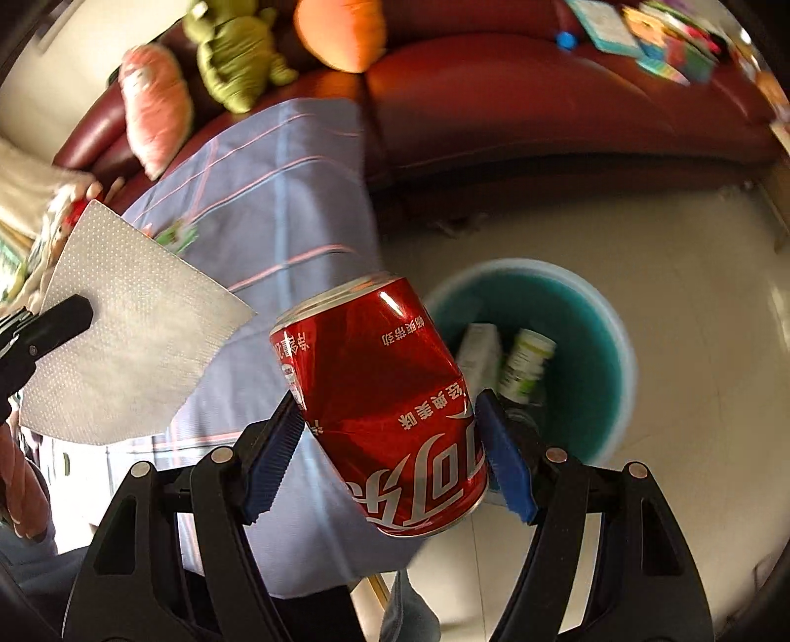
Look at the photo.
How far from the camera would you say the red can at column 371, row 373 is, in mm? 91 mm
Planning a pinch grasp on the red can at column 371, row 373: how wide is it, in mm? 52 mm
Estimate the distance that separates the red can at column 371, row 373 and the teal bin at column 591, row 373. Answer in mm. 303 mm
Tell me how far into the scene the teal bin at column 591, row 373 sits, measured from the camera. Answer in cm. 28.3 cm
